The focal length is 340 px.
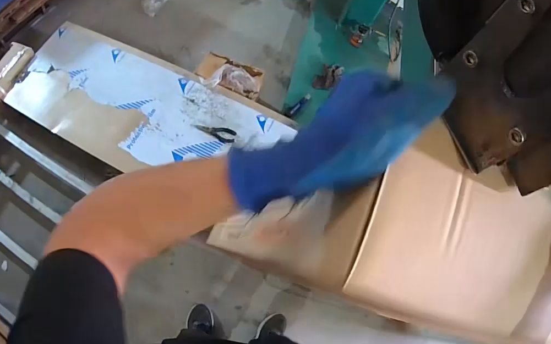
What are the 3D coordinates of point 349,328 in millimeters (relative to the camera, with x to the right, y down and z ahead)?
(315, 666, 1303)

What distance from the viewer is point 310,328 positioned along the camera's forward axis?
1.269 meters

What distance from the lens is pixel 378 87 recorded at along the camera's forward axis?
0.210 m

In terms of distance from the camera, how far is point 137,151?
117.0cm

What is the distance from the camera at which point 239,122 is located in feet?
4.203

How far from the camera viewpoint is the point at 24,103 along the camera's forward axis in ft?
3.685

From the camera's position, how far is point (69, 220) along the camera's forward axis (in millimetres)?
242

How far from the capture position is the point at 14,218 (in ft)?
3.396

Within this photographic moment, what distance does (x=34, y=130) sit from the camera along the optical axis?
1.234m

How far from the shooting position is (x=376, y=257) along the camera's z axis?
20.2 cm
